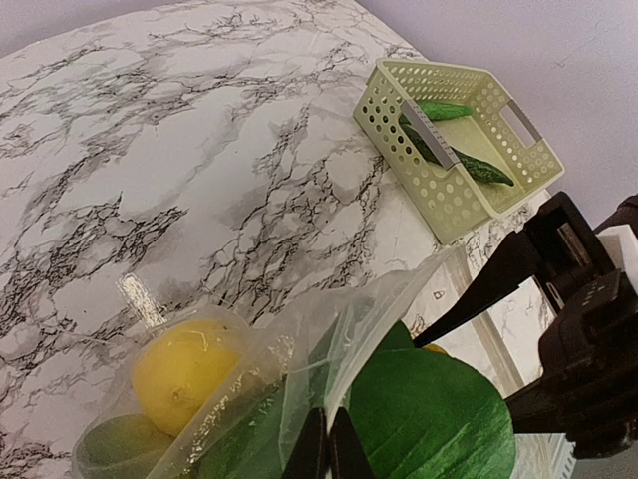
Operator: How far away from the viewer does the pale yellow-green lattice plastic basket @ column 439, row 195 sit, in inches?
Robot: Maybe 12.7 in.
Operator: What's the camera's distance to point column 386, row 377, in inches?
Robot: Its depth is about 4.1 in.
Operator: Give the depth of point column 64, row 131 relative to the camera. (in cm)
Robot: Looks like 23.1 cm.
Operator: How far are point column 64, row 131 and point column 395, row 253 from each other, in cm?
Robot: About 33.6 cm, straight-line.
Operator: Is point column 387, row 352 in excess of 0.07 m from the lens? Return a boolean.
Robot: True
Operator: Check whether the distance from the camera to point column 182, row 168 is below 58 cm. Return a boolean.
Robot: True
